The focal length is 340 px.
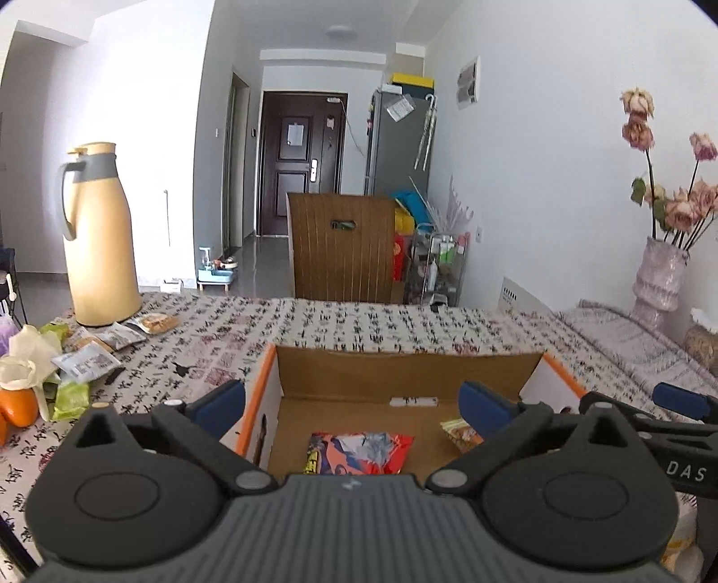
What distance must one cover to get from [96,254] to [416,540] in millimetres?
578

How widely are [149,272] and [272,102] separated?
2918 mm

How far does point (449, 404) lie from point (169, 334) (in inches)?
16.37

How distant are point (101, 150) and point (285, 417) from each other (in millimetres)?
501

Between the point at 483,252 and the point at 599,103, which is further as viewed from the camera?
the point at 483,252

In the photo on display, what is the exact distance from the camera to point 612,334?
0.559 m

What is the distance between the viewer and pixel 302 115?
403.3 cm

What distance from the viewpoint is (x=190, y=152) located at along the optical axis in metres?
2.190

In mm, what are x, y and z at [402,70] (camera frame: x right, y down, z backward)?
(532, -2490, -2994)

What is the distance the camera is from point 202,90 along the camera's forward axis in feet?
6.820

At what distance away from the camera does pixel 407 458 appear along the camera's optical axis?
11.52 inches

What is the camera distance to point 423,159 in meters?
2.782

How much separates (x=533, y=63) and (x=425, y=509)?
1.751 metres

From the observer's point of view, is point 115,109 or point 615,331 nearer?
point 615,331

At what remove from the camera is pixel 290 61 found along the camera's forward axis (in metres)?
3.564

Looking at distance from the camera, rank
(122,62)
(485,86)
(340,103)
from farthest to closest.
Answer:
(340,103)
(122,62)
(485,86)

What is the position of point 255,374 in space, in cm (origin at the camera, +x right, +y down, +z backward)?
(-12.2, 9.2, -39.9)

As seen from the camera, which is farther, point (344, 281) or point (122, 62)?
point (122, 62)

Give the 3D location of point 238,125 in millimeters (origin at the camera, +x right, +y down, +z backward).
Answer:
(-1327, -2030, -3367)

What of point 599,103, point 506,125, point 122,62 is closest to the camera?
point 599,103

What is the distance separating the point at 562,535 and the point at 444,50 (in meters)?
3.215

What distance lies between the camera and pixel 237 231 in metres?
3.657

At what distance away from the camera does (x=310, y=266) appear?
1114mm
